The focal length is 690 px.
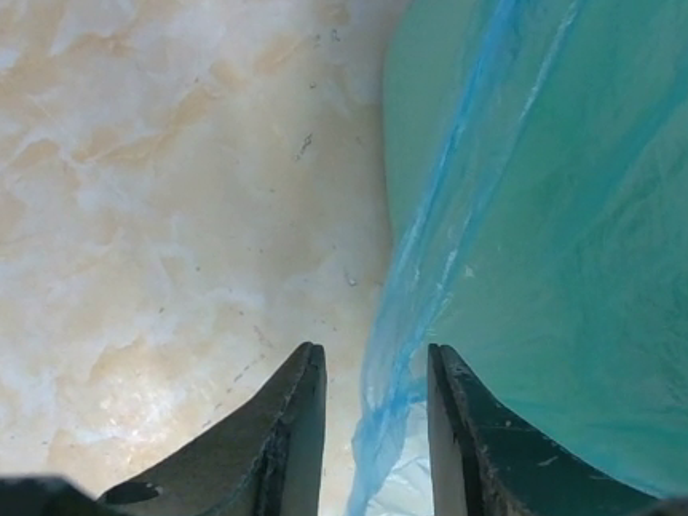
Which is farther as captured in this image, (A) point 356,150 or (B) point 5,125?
(A) point 356,150

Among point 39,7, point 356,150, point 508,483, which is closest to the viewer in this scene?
point 508,483

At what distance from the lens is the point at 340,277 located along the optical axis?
10.22 inches

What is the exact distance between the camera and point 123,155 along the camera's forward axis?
0.227 m

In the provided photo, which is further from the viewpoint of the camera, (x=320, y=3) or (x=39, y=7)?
(x=320, y=3)

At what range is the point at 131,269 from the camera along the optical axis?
9.13 inches

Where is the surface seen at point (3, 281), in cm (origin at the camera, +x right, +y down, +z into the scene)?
(-10.6, 0.8, 21.9)

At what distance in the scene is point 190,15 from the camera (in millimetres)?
229

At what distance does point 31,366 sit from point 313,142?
0.394 feet

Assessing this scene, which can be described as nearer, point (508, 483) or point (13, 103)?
point (508, 483)

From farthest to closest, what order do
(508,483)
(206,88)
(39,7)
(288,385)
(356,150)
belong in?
1. (356,150)
2. (206,88)
3. (39,7)
4. (288,385)
5. (508,483)

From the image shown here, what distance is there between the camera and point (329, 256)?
0.257 meters

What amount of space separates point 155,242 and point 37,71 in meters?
0.063

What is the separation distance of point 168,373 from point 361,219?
88mm

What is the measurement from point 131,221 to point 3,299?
0.046 m

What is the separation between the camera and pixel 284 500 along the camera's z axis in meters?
0.099

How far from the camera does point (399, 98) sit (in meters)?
0.248

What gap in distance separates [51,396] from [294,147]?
0.382 feet

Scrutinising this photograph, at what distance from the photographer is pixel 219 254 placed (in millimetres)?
242

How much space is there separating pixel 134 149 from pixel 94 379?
7.7cm

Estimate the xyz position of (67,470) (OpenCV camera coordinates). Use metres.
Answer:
(-0.092, 0.071, 0.232)

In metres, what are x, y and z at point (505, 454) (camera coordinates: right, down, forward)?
(0.022, 0.026, 0.091)

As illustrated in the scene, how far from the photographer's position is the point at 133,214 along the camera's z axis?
0.755 ft
